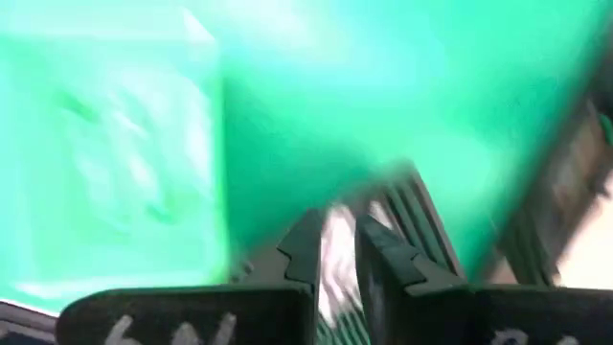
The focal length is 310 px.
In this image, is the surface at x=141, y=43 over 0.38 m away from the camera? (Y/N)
N.
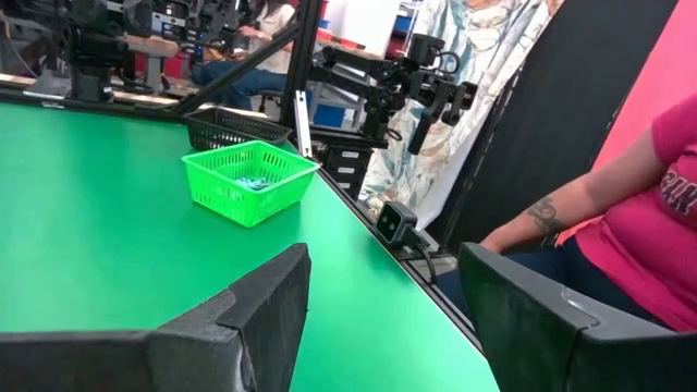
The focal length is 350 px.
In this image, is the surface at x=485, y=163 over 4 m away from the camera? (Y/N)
N.
